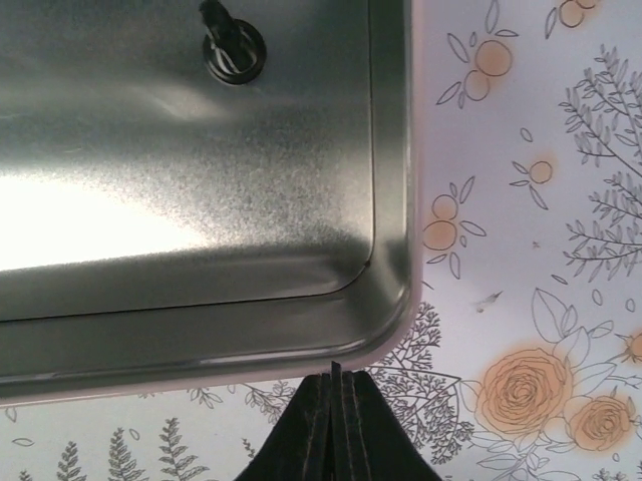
What's the camera's distance to pixel 24,186 (centimetres)? Reply in plain English. Answer: Looks like 13.8 cm.
Tell me how far it is between pixel 480,207 and pixel 471,142. Measure in centimetres. Reply in plain English. Answer: roughly 2.3 cm
From where this photo was taken, how far away is pixel 449,236 (centimetres)? Reply in plain English. Answer: Approximately 15.4 cm.
Please compute the straight-line distance between pixel 449,236 and pixel 539,203. Measure in centimetres. Reply in plain English. Answer: About 3.5 cm.
Give the 3D distance separating pixel 473,304 and pixel 228,53. Measure in centimetres. Reply in plain English. Answer: Around 12.1 cm, point to point.
Find the depth of pixel 471,142. Measure in centimetres. Reply in plain English. Answer: Approximately 14.7 cm.
Check whether the distance from the camera to pixel 228,53 is below 8.2 cm. True or false? Answer: false
